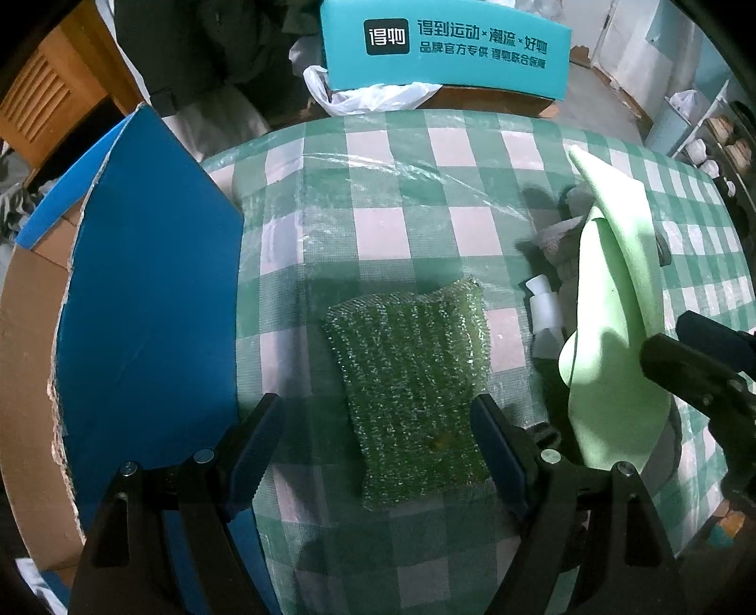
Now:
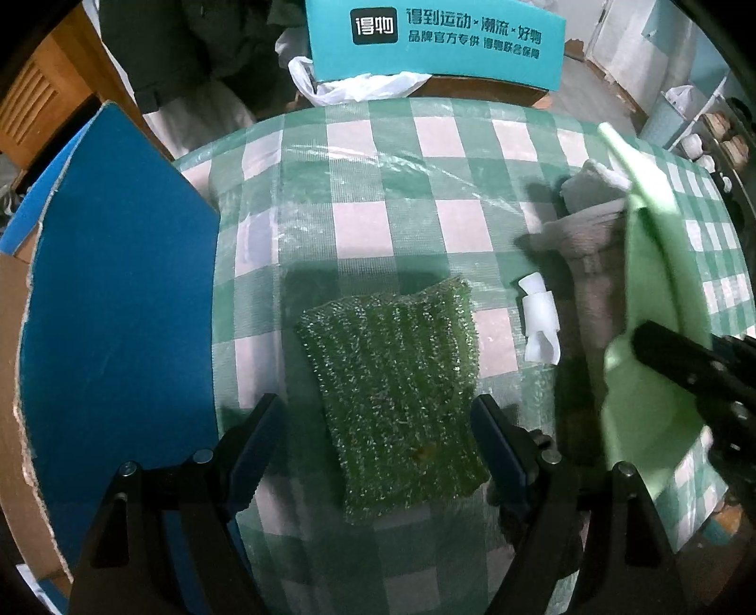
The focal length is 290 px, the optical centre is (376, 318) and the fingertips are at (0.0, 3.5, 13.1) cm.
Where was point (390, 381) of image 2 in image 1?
[409, 373]
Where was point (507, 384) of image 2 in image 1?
[517, 379]
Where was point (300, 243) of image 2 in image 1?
[323, 245]
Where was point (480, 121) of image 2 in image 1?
[490, 132]
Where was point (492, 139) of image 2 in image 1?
[501, 150]
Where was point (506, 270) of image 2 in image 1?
[514, 272]
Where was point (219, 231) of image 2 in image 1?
[244, 232]
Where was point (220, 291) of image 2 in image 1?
[245, 289]
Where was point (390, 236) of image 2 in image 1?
[407, 239]
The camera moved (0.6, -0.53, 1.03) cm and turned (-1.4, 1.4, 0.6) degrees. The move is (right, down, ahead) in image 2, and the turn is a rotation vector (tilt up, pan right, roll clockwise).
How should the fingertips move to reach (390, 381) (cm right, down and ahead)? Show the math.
In image 1: (409, 373)
Lens distortion: small
Without the rotation = (409, 373) rotated by (1.4, -1.4, -0.6) degrees = (402, 365)
Shift in y = 365 − 381 = -16 px
Pixels from centre = 365 − 318 = 47 px
Depth = (focal length × move down − pixels from centre × move ahead) / shift = (290 × (-0.53) − 47 × 1.03) / (-16) = (-153.7 − 48.41) / (-16) = -202.11 / (-16) = 12.6 cm
Right of the camera = (x − centre x) × depth / focal length = (390 − 376) × 12.6 / 290 = 0.6 cm
Down from the camera = (y − centre y) × depth / focal length = (381 − 318) × 12.6 / 290 = 2.7 cm
From the fingertips = (right, down, depth) − fingertips = (0.6, 2.7, 12.6) − (0.0, 3.5, 13.1) = (0.6, -0.8, -0.5) cm
Would closing now pinch that exact spot? yes
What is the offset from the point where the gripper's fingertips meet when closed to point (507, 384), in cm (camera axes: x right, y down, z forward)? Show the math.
In image 1: (517, 379)
Lens distortion: large, but it has little effect on this depth
Without the rotation = (517, 379) rotated by (1.4, -1.4, -0.6) degrees = (508, 370)
Shift in y = 370 − 384 = -14 px
Pixels from centre = 370 − 318 = 52 px
Depth = (focal length × move down − pixels from centre × move ahead) / shift = (290 × (-0.53) − 52 × 1.03) / (-14) = (-153.7 − 53.56) / (-14) = -207.26 / (-14) = 14.8 cm
Right of the camera ≈ 7.4 cm
Down from the camera ≈ 3.7 cm
From the fingertips = (right, down, depth) − fingertips = (7.4, 3.7, 14.8) − (0.0, 3.5, 13.1) = (7.4, 0.2, 1.7) cm
Would closing now pinch that exact spot? no
